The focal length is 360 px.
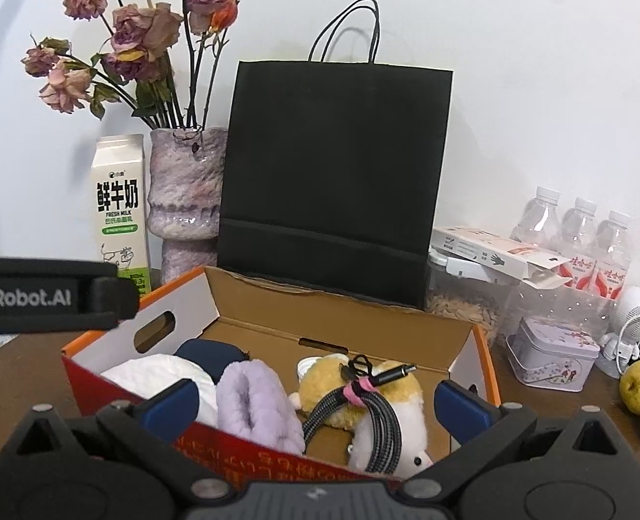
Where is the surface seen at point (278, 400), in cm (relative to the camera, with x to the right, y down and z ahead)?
(-2.8, 9.4, 22.9)

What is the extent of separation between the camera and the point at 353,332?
1.292ft

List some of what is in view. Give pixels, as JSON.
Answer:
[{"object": "box", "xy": [89, 365]}, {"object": "braided cable", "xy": [385, 418]}]

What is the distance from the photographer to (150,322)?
0.328 m

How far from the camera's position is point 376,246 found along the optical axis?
0.389 metres

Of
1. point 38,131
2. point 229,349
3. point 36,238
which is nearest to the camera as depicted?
point 229,349

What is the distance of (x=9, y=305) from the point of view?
64 millimetres

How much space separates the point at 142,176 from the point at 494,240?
443 millimetres

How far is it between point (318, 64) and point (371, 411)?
0.349 m

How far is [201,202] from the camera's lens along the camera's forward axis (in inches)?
17.10

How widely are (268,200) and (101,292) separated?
34.0 centimetres

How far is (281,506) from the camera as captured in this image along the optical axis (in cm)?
4.8

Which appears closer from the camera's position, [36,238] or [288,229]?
[288,229]

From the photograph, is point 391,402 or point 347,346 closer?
point 391,402

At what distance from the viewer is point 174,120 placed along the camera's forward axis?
403mm

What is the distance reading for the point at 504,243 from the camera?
0.379 meters

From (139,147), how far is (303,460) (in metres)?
0.436

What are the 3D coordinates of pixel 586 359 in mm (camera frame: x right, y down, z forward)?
(322, 111, 334)
